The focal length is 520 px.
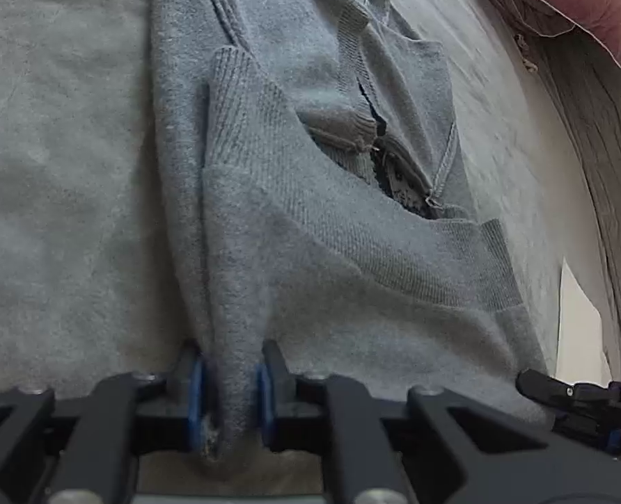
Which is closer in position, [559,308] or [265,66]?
[265,66]

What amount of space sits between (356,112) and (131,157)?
144 mm

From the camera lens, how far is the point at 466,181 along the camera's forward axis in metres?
0.417

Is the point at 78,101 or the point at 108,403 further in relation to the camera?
the point at 78,101

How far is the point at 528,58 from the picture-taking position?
1.085m

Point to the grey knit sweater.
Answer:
(289, 129)

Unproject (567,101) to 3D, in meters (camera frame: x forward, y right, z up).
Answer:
(1.124, 0.640, 0.354)

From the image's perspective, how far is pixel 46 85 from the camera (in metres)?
0.159

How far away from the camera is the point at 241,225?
156mm

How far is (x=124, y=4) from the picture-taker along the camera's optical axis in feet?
0.657

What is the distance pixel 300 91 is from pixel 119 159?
4.79 inches

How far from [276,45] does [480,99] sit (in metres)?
0.438

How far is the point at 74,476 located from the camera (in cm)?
6.4

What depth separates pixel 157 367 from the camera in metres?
0.160

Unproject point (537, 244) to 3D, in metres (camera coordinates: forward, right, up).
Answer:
(0.603, 0.284, 0.007)

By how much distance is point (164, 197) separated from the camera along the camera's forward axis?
17.0 centimetres

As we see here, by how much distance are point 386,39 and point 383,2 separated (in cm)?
7.3

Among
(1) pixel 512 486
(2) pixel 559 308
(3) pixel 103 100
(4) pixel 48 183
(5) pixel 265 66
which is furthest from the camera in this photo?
(2) pixel 559 308
